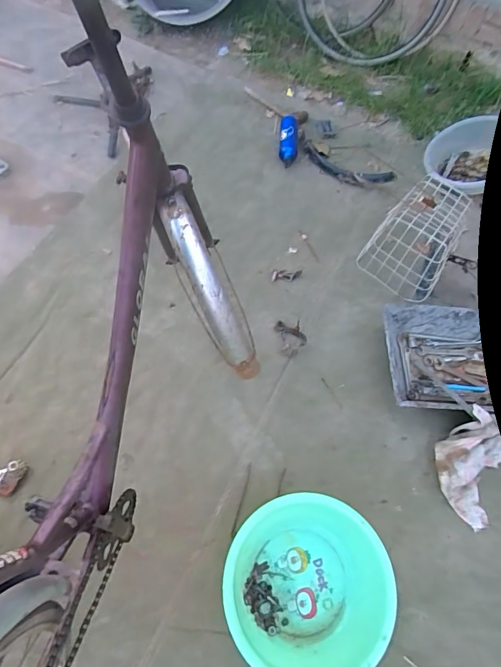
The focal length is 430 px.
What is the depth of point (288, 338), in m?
1.25
